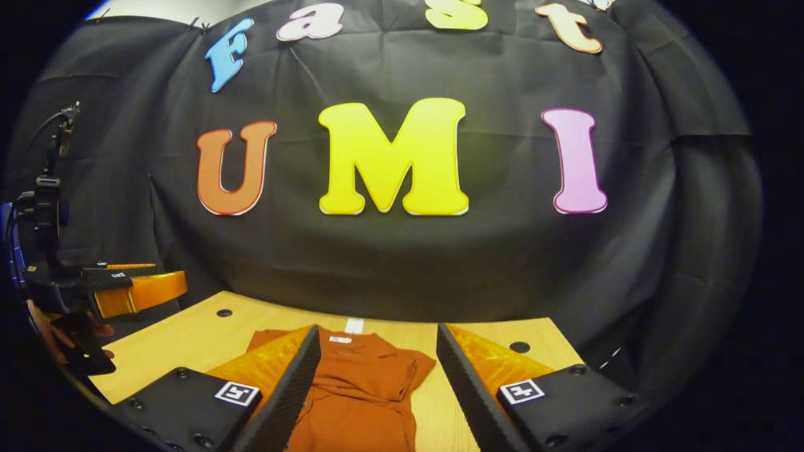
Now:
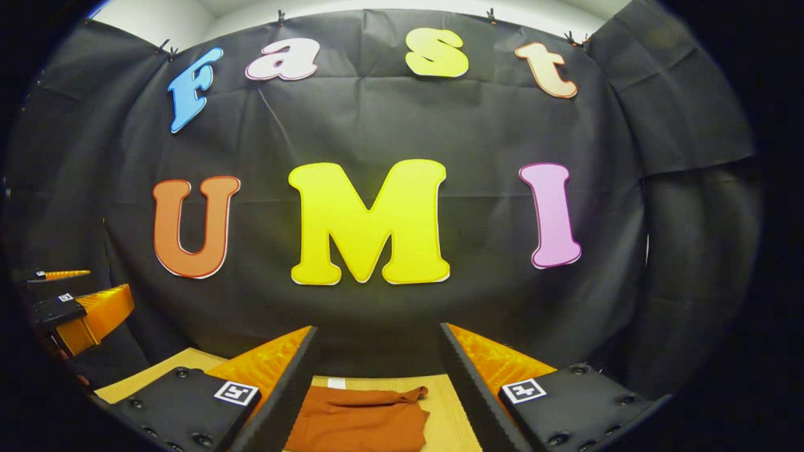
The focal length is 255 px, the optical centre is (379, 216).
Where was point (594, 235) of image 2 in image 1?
[622, 192]
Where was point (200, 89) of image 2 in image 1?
[235, 53]
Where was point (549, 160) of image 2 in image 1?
[573, 107]
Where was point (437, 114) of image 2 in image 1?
[458, 60]
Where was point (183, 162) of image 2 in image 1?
[223, 115]
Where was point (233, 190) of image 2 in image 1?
[270, 133]
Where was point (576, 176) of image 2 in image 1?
[602, 126]
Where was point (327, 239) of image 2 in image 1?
[353, 171]
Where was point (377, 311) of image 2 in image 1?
[398, 241]
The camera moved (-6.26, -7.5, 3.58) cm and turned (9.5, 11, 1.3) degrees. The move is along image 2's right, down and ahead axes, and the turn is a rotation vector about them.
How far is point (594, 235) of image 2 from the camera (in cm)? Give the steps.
Same point in image 1: (622, 192)
Lens distortion: too large to triangulate
Depth by eye ≈ 52.9 cm
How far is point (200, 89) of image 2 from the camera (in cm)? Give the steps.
Same point in image 1: (235, 53)
Lens distortion: too large to triangulate
Depth by eye ≈ 54.8 cm
